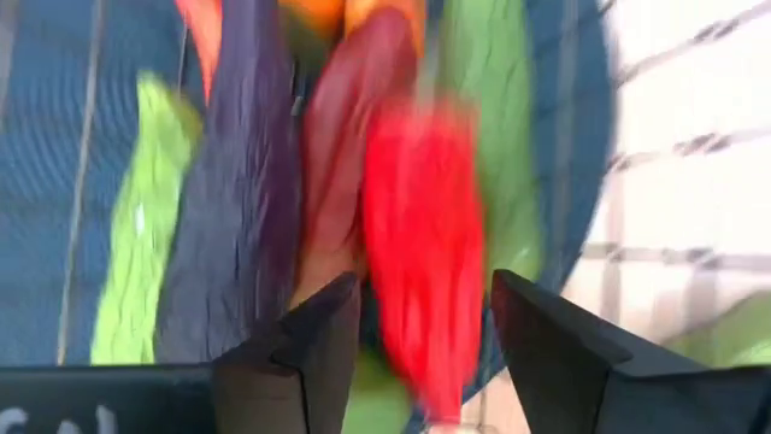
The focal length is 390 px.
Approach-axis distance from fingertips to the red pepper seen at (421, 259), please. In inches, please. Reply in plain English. 0.2 inches along the approach axis.
